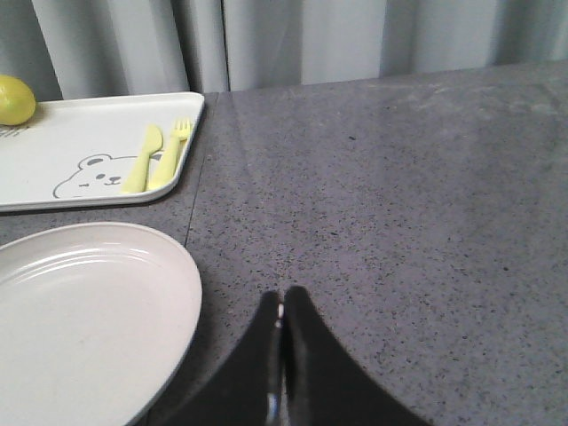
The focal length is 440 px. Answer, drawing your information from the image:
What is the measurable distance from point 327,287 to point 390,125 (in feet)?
0.912

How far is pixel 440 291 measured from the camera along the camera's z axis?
0.990 ft

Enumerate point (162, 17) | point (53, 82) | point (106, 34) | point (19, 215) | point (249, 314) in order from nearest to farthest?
point (249, 314)
point (19, 215)
point (162, 17)
point (106, 34)
point (53, 82)

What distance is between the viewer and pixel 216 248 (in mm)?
358

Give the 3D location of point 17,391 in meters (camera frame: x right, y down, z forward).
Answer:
(-0.156, 0.112, 0.260)

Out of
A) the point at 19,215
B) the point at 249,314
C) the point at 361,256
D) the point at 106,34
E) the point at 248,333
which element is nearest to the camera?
the point at 248,333

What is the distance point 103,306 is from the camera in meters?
0.313

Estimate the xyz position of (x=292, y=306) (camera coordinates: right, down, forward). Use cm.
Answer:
(0.3, 2.4, 10.1)

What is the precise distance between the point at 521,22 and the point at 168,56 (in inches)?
20.67

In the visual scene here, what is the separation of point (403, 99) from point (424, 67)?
13.3cm

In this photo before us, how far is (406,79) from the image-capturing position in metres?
0.648

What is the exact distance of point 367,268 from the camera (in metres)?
0.325

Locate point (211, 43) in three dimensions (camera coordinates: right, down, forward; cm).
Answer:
(-9.9, -22.5, 62.3)

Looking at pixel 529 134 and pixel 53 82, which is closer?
pixel 529 134

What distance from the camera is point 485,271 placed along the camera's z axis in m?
0.315

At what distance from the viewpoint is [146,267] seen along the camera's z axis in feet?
1.084

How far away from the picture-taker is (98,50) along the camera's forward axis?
66.3cm

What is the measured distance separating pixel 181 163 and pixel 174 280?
172mm

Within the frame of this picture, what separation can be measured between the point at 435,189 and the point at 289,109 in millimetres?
250

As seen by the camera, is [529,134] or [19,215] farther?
[529,134]

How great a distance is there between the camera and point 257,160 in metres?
0.476

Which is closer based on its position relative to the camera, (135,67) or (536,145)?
(536,145)
